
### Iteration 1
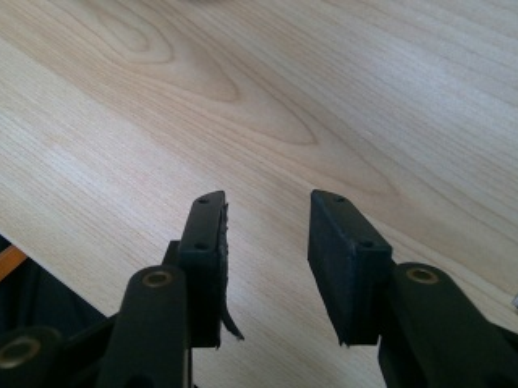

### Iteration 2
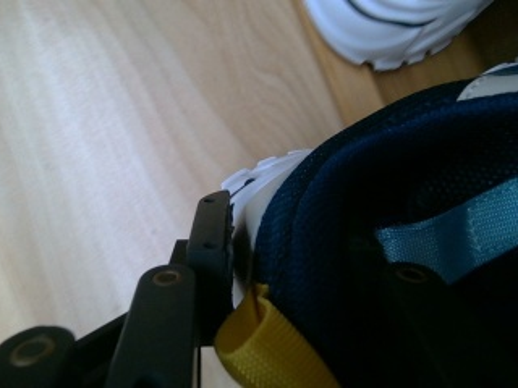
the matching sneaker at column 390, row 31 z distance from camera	15.5 cm
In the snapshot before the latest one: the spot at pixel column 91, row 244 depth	16.4 cm
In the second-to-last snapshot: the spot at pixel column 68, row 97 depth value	16.6 cm
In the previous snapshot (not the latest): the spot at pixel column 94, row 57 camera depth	16.5 cm
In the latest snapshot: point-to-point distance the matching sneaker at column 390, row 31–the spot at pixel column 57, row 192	17.9 cm
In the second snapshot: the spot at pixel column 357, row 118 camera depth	18.6 cm
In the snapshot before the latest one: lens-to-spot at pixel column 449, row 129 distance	15.0 cm
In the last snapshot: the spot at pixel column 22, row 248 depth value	17.8 cm
